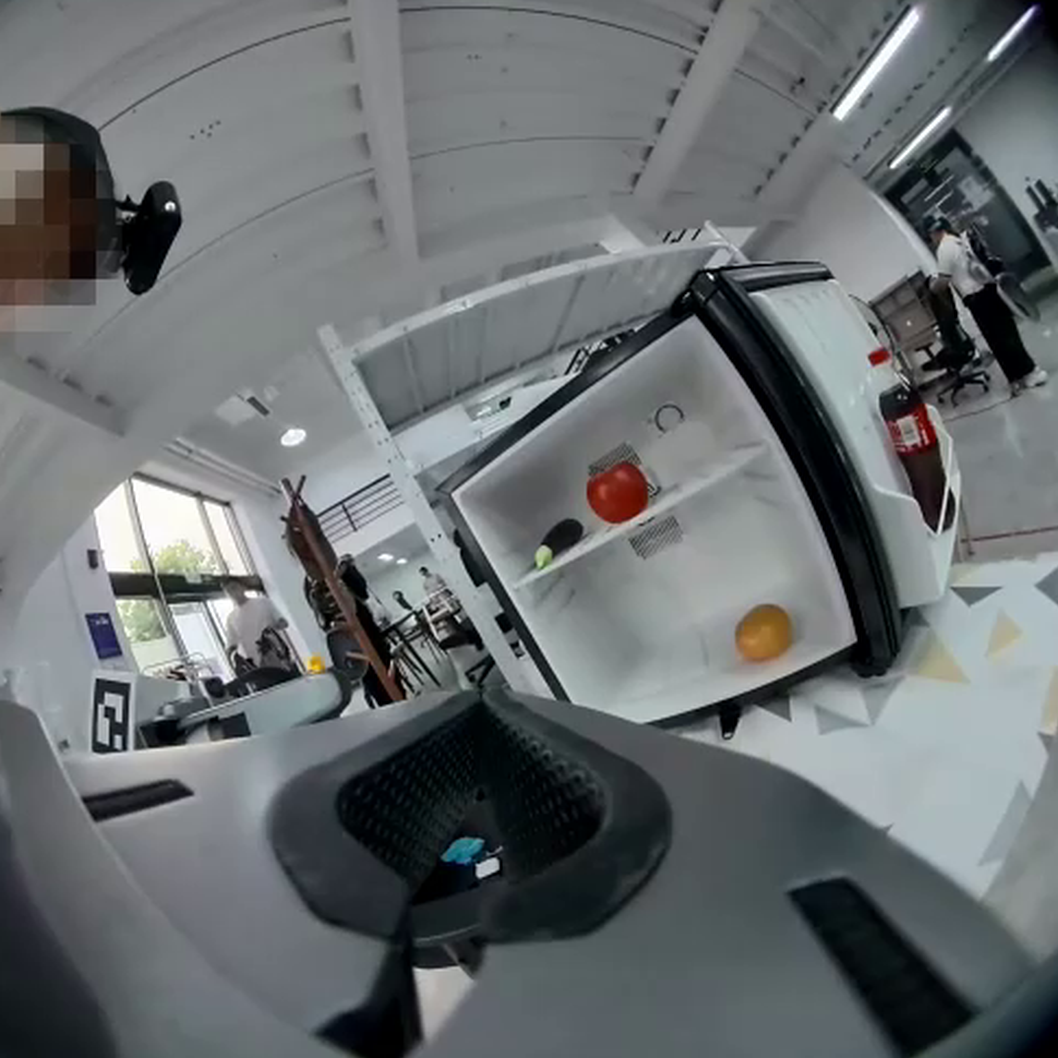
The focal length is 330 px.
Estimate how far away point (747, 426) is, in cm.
31.2
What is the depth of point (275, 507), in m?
6.140
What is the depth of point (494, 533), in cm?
49.2
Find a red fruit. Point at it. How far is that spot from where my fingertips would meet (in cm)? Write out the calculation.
Where the fingertips would meet: pixel (463, 683), depth ~ 10.7 cm
Red fruit: pixel (616, 491), depth ~ 38.7 cm
Forward = object depth - fingertip depth = 38.7 - 10.7 = 28.0 cm
Right of the fingertips ~ 16.9 cm
Down from the fingertips ~ -9.7 cm
Total distance = sqrt(forward**2 + right**2 + down**2) = sqrt(28.0**2 + 16.9**2 + (-9.7)**2) = 34.1 cm
